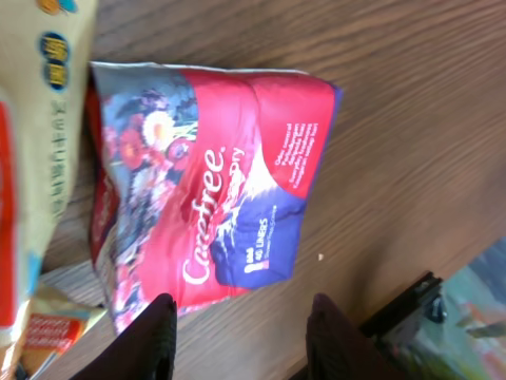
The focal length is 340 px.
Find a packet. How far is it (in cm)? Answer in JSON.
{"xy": [211, 135], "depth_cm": 14.7}
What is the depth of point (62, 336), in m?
0.168
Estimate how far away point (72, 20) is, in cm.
12.8
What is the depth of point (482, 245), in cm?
52.3
